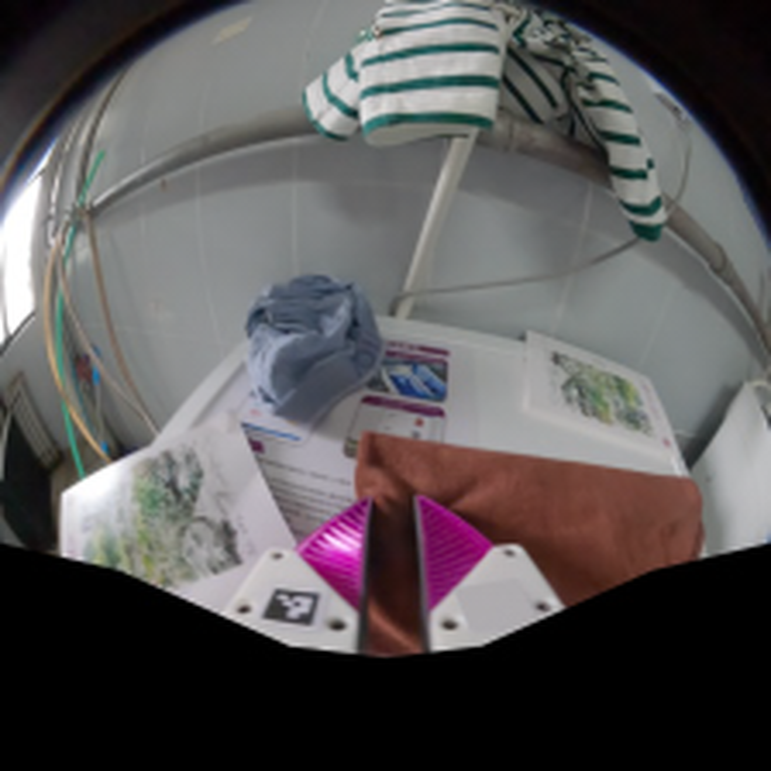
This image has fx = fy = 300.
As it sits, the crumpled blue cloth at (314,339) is 5.8 centimetres tall.
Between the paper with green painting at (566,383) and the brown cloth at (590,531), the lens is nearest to the brown cloth.
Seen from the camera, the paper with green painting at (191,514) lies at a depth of 16.2 centimetres.
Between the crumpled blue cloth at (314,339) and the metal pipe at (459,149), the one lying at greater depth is the crumpled blue cloth.
